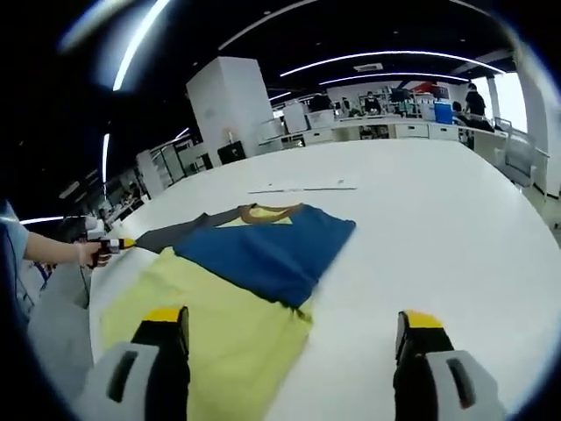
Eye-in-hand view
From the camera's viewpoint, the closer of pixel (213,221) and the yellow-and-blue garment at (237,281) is the yellow-and-blue garment at (237,281).
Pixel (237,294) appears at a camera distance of 19.3 cm.
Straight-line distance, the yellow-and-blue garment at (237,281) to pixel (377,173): 37.9 cm.
